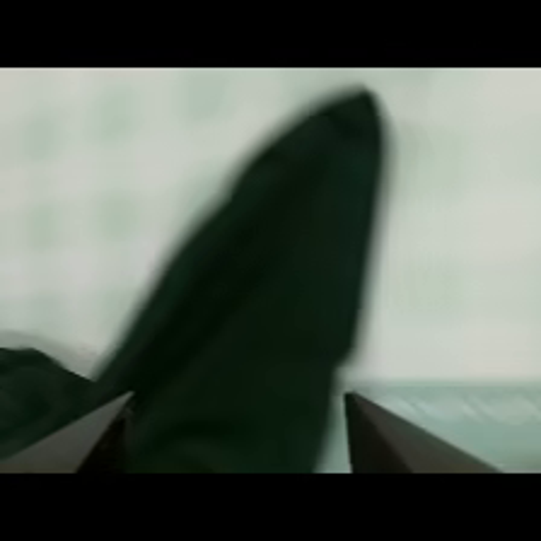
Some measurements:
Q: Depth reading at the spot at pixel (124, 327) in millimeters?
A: about 453 mm
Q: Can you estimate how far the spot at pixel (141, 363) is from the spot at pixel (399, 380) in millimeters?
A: about 184 mm
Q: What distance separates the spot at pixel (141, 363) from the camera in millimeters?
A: about 411 mm
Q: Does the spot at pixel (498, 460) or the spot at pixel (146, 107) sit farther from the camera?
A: the spot at pixel (146, 107)
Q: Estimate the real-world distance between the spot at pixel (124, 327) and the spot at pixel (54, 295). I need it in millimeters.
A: about 77 mm
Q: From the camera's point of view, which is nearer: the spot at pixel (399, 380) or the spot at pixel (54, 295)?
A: the spot at pixel (399, 380)
